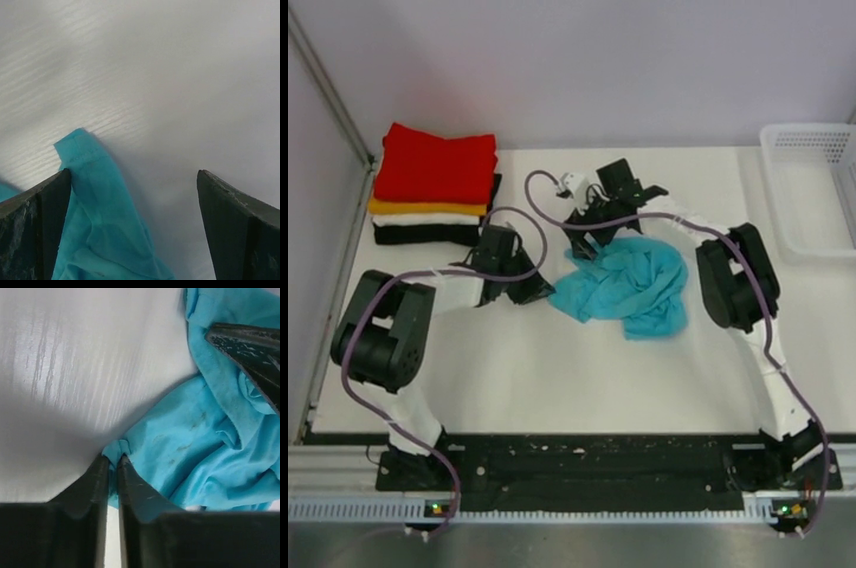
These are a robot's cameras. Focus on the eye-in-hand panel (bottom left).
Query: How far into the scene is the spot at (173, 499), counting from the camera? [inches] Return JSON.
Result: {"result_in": 7.8}
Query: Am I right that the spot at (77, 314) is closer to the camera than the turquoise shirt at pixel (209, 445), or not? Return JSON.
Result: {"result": true}
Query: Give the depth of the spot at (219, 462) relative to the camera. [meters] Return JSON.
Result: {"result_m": 0.203}
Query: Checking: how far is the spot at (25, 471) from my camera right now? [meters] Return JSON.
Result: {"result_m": 0.121}
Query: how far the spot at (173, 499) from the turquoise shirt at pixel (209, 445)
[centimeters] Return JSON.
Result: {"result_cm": 4.9}
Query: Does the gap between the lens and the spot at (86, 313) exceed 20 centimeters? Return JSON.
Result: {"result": false}
